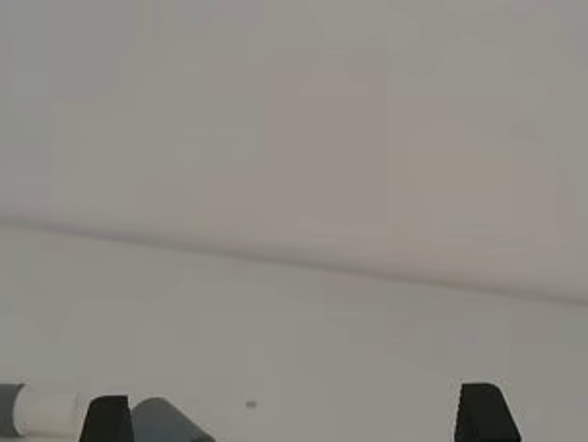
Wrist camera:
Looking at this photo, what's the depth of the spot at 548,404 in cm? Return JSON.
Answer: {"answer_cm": 38.3}
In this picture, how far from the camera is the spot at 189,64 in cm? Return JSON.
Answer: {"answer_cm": 44.9}
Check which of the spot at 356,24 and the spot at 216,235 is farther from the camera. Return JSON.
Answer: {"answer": "spot at 216,235"}
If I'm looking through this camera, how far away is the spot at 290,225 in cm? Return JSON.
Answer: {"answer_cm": 48.5}
